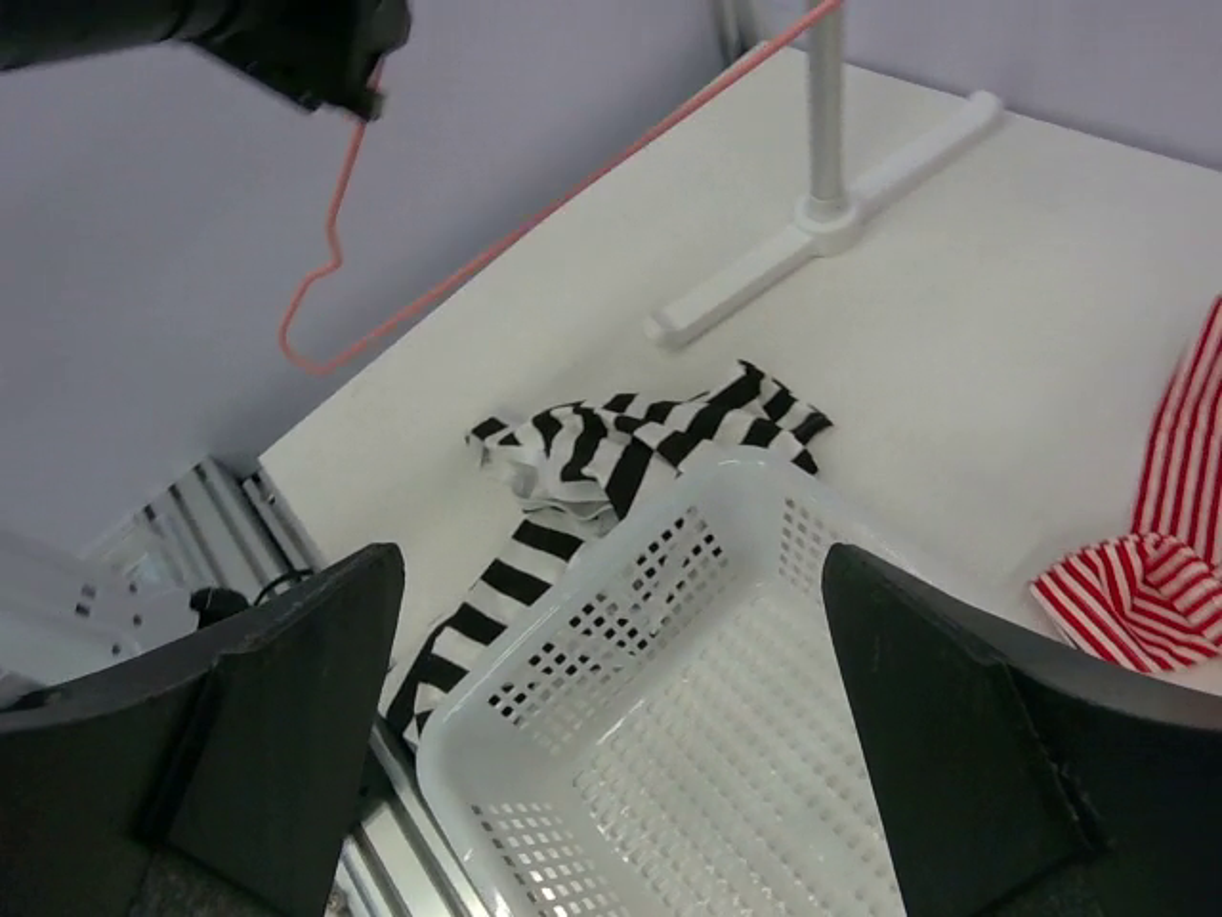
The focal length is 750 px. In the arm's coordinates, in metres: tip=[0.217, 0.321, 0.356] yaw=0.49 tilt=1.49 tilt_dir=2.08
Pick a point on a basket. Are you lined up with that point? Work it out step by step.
Basket: at (646, 755)
Where the gripper would land if it went straight down: (800, 838)
Error right in the image: about -0.086 m
Error up in the image: about 0.051 m
Image right, in the arm's axes = (cos(yaw), sin(yaw)) = (cos(0.49), sin(0.49)) = (0.882, 0.471)
Image up, in the arm's axes = (-sin(yaw), cos(yaw)) = (-0.471, 0.882)
Move = error right * image right + error up * image up = -0.086 * (0.882, 0.471) + 0.051 * (-0.471, 0.882) = (-0.100, 0.004) m
New position = tip + move = (0.217, 0.321) + (-0.100, 0.004) = (0.117, 0.325) m
Length of the move = sqrt((-0.100)^2 + 0.004^2) = 0.100 m
Lined up (within 0.02 m)? 0.100 >= 0.02, so no
